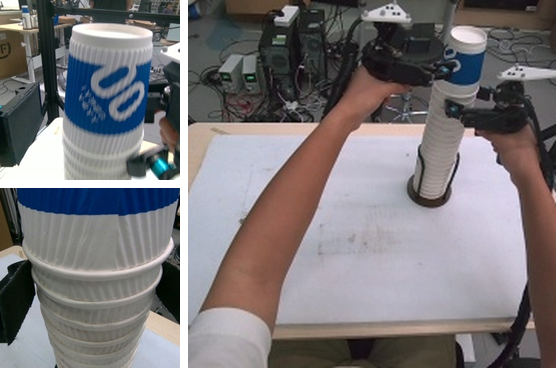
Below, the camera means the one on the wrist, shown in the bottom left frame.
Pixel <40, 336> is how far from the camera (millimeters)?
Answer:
368 mm
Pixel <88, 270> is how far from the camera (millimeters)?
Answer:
62 mm
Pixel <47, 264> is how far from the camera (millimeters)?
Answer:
66 mm
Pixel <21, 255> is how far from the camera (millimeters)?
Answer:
665 mm
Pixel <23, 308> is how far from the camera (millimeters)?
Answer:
90 mm
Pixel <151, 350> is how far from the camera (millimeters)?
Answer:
348 mm
